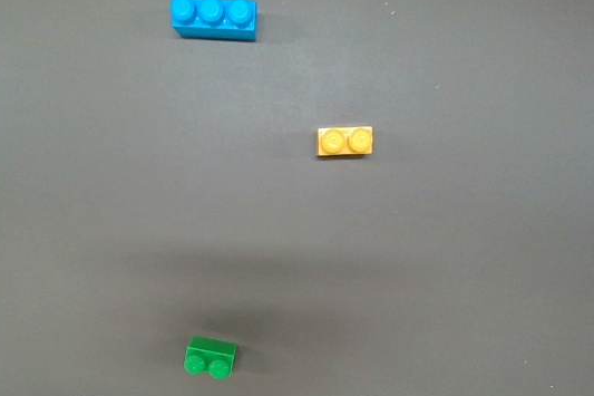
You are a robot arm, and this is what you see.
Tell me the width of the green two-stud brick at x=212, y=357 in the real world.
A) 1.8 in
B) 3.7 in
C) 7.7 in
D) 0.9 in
A
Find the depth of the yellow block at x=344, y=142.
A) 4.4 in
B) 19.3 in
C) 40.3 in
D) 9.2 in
B
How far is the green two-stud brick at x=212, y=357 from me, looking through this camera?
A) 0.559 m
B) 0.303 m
A
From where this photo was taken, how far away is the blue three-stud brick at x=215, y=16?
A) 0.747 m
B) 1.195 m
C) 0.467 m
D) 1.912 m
C
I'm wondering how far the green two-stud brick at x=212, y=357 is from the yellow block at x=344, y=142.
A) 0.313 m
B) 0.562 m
A
